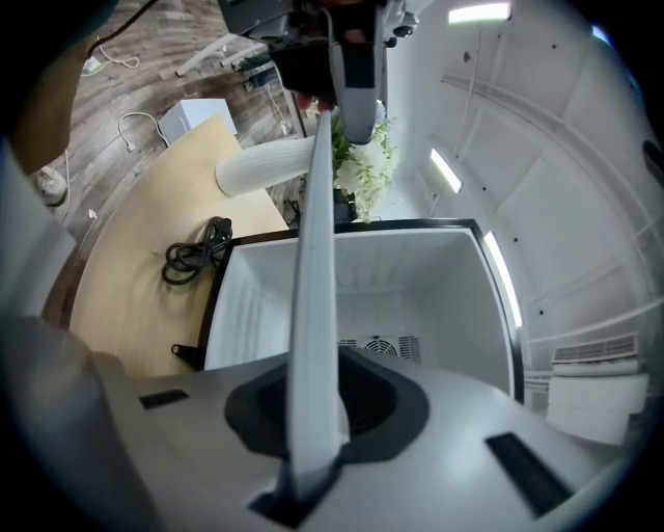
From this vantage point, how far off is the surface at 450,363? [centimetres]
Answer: 22.9 cm
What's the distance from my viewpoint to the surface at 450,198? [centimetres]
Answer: 266.4 cm
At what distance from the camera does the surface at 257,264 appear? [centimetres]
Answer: 28.3 cm
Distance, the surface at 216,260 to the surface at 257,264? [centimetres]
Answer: 7.9 cm
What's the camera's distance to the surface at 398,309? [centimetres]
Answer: 36.0 cm
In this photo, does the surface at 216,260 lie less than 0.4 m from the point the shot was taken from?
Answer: yes
